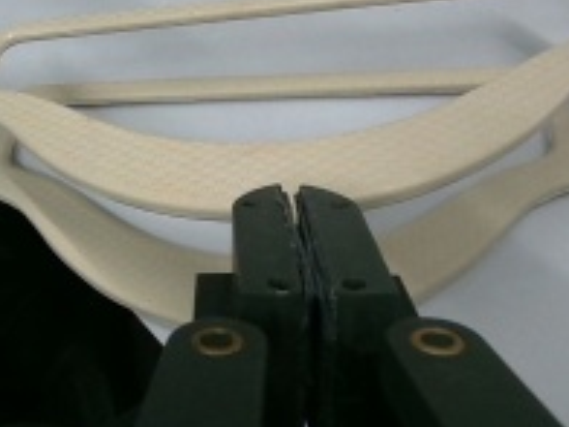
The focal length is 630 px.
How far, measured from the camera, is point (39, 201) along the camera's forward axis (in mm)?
156

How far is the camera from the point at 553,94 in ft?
0.359

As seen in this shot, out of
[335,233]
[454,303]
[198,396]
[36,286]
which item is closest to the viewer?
[198,396]

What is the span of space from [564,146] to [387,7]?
0.062m

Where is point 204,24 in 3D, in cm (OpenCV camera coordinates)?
(-2.4, -5.6, 18.4)

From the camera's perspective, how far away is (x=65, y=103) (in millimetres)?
176

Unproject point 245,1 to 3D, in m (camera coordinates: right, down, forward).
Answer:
(-0.012, -0.061, 0.180)

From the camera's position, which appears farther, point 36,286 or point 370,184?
point 36,286

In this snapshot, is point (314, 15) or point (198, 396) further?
point (314, 15)

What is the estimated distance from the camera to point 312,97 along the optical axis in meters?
0.171

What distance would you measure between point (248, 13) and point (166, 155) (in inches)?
3.42

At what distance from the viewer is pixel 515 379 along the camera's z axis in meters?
0.065

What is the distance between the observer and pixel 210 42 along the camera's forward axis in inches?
7.13

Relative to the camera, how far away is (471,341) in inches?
2.83

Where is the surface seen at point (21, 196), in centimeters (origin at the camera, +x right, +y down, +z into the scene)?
(-6.7, -0.4, 15.7)

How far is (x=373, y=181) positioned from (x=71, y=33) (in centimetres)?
12.3

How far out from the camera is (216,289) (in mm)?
84

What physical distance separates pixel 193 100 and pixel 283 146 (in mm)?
76

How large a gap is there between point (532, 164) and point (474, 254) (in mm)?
28

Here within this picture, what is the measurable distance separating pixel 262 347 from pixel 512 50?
0.133m

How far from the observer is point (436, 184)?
102 mm

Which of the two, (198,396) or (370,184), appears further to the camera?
(370,184)

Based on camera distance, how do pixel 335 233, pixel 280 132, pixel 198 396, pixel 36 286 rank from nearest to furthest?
pixel 198 396, pixel 335 233, pixel 280 132, pixel 36 286
